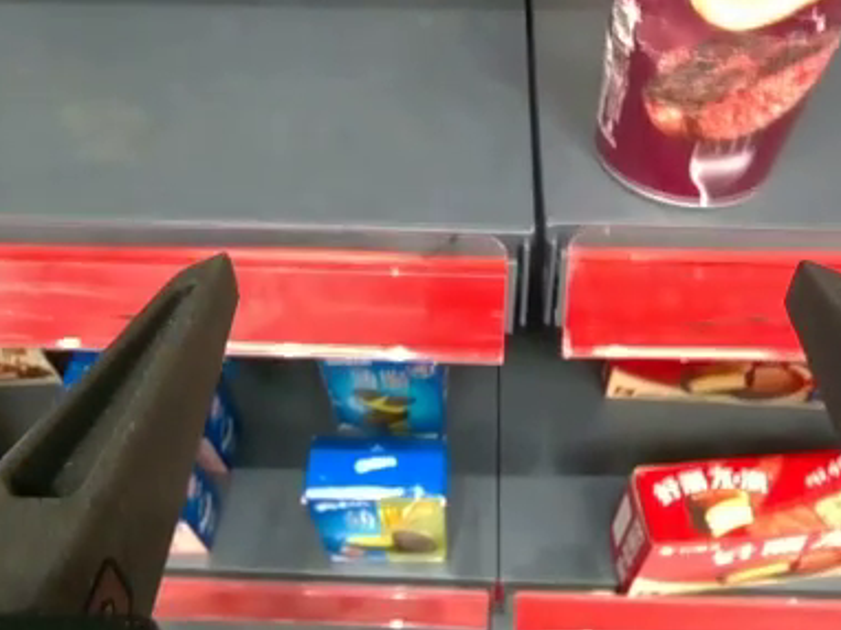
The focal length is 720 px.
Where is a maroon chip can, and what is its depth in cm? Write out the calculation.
Position in the image: (734, 40)
Opposite edges: (605, 37), (831, 61)
Size in pixels = √((831 - 605)² + (61 - 37)²) = 227 px
Real size ≈ 6.7 cm
Depth = focal length × real size / size in pixels = 720 × 6.7 / 227 = 21.3 cm
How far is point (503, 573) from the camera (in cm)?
57.6
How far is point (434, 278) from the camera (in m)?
0.248
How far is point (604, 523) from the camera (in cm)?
60.0
